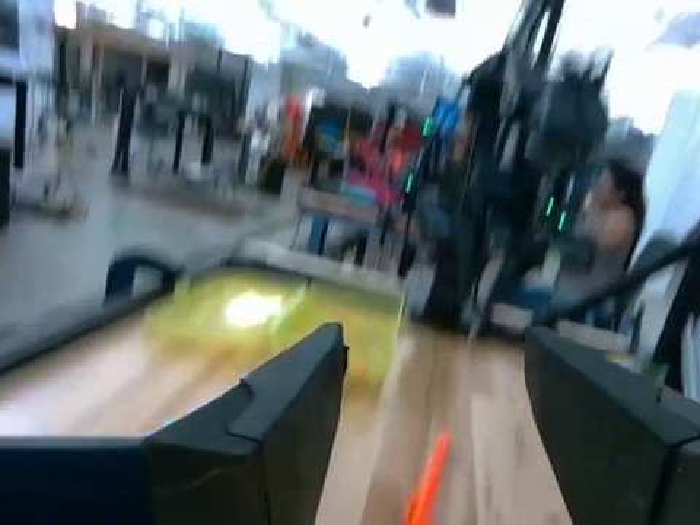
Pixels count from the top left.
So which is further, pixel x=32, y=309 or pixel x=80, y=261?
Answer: pixel x=80, y=261
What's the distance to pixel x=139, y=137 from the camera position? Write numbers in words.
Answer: five hundred nineteen centimetres
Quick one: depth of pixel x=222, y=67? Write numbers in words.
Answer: five hundred three centimetres
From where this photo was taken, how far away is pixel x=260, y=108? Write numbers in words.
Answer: five hundred seven centimetres
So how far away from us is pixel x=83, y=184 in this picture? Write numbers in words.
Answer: four hundred eighty-six centimetres
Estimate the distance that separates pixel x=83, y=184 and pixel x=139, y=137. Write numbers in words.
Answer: seventy-four centimetres
